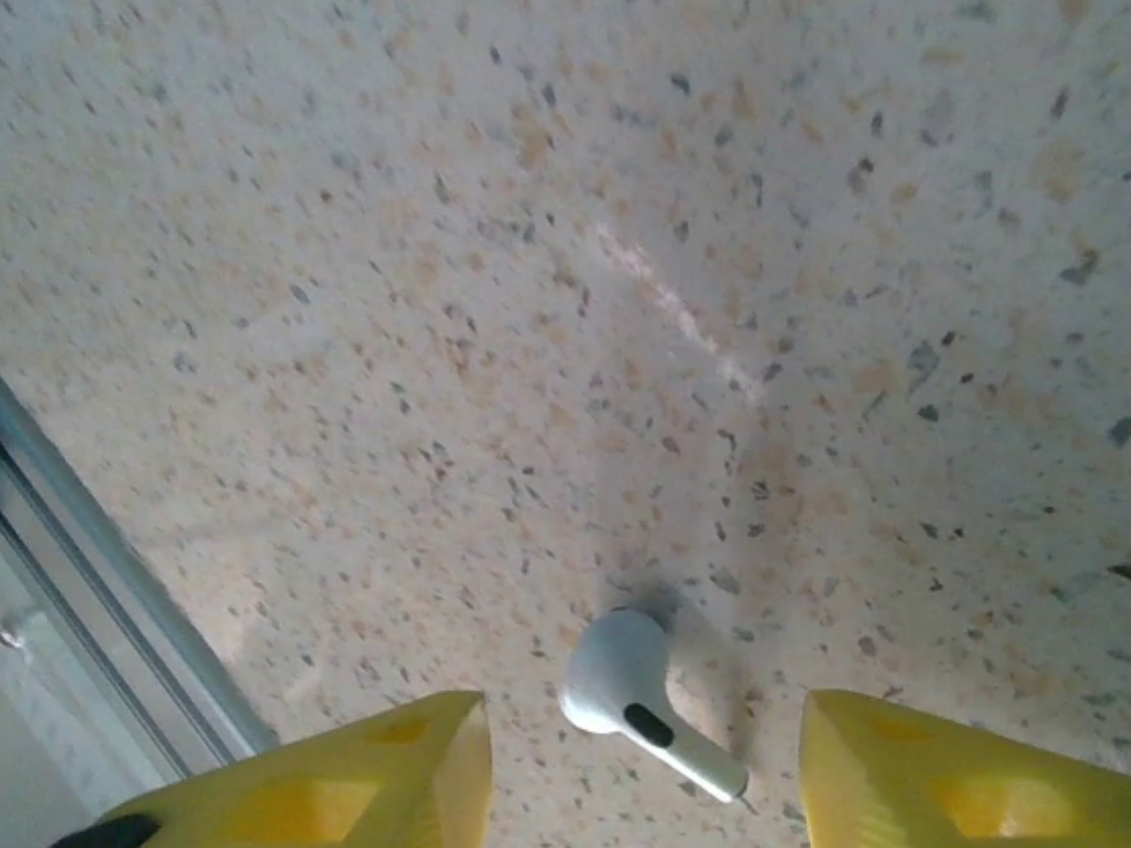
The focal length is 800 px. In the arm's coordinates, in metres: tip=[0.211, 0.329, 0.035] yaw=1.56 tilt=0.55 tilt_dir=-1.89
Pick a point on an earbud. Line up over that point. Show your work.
Earbud: at (613, 691)
Going straight down, the gripper lands at: (733, 629)
Offset right in the image ≈ -0.011 m
Offset up in the image ≈ -0.005 m
Image right, in the arm's axes = (cos(yaw), sin(yaw)) = (cos(1.56), sin(1.56)) = (0.011, 1.000)
Image up, in the arm's axes = (-sin(yaw), cos(yaw)) = (-1.000, 0.011)
Move = offset right × image right + offset up × image up = -0.011 × (0.011, 1.000) + (-0.005) × (-1.000, 0.011) = (0.005, -0.011) m
Target = tip + move = (0.211, 0.329) + (0.005, -0.011) = (0.216, 0.318) m
Distance to move = √(0.005² + (-0.011)²) = 0.012 m
Lined up before the move (within 0.02 m)? 0.012 < 0.02, so yes
